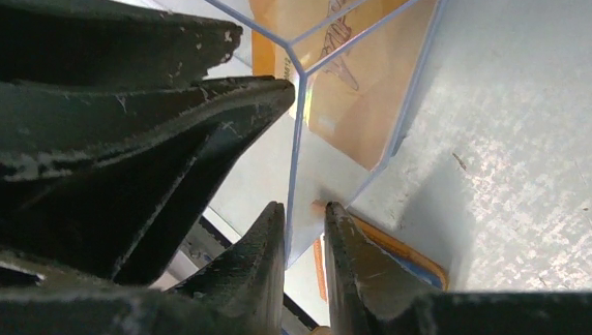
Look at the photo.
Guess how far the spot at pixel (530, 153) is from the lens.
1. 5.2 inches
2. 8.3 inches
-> 1.
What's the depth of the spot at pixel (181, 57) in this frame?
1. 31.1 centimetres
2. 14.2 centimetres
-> 2.
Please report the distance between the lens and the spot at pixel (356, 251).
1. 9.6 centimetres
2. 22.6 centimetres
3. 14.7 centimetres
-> 1.
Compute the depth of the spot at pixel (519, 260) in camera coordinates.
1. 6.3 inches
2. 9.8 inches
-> 1.
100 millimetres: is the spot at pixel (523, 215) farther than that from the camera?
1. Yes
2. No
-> 1.
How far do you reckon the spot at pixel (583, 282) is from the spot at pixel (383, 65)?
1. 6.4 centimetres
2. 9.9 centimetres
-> 2.
